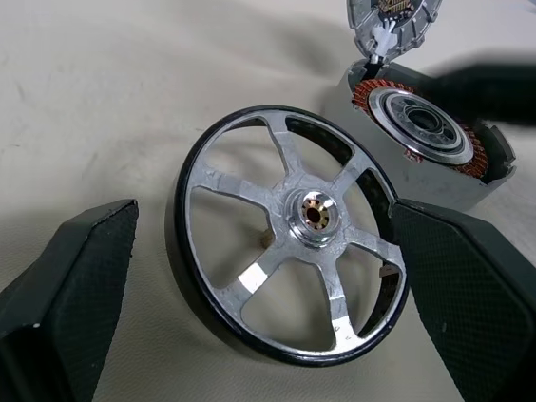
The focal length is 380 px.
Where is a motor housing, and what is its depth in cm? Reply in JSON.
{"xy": [386, 145], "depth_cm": 16.6}
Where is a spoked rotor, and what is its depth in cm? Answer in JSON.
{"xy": [296, 236], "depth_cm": 11.7}
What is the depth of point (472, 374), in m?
0.07
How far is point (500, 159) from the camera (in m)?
0.18
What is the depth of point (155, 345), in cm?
10.3
